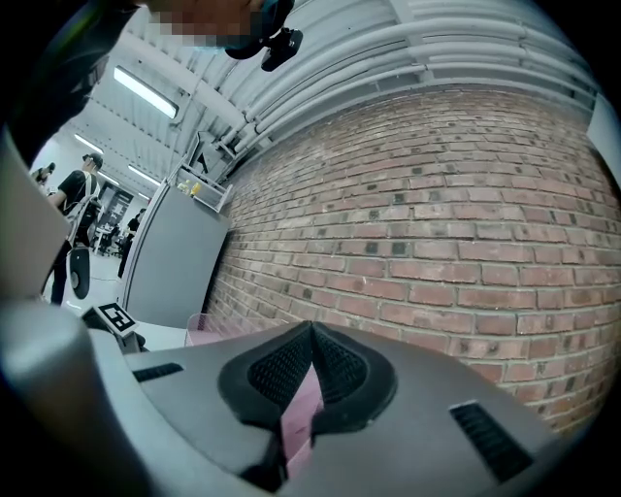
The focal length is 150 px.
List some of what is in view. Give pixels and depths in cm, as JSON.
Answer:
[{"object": "brick wall", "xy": [437, 242], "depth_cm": 32.1}]

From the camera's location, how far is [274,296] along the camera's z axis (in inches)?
22.69

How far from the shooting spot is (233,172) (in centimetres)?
206.3

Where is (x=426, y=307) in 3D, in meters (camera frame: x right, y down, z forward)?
(0.276, 0.146, 0.287)

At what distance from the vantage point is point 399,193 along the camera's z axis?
0.432 metres

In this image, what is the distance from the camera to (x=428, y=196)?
37.1 cm

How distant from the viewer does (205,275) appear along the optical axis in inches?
34.08

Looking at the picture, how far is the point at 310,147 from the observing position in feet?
2.972

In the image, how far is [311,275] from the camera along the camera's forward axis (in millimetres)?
511

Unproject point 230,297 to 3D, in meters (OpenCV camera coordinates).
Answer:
(-0.482, 0.299, 0.775)

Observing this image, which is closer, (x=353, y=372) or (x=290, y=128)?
(x=353, y=372)

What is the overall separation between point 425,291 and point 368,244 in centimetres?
20.9

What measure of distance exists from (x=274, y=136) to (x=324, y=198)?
1.405 metres

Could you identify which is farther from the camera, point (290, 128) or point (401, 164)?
point (290, 128)

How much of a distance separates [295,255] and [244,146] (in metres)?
1.629

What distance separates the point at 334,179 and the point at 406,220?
1.259 feet

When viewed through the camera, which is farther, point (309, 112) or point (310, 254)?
point (309, 112)

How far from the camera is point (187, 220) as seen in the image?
2.482ft
